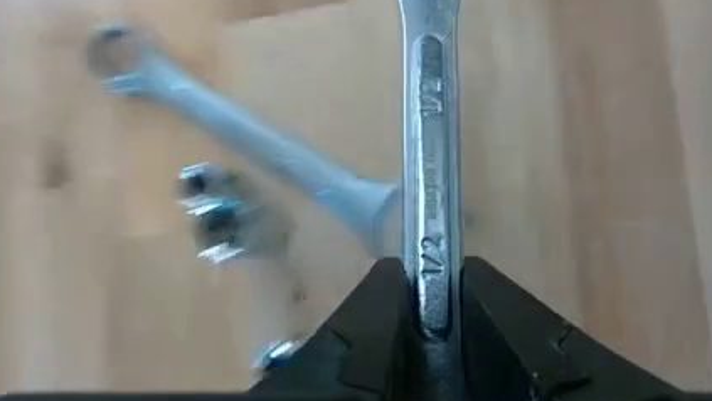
[request] Estimate the true distance between the surface at column 312, row 86 and the wrench at pixel column 430, row 103. I need it in metres.
[reply] 0.08
[request] the depth at the wrench at pixel column 430, row 103, in metres?
[reply] 0.10
[request] Can you tell how far the surface at column 194, row 100 is from the camera, in metres?
[reply] 0.18
[request] Work out how far the surface at column 194, row 100 is from the surface at column 88, row 223. I need it in metres.
[reply] 0.06
[request] Give me the range from the camera to the surface at column 88, row 223. I need it in metres.
[reply] 0.19
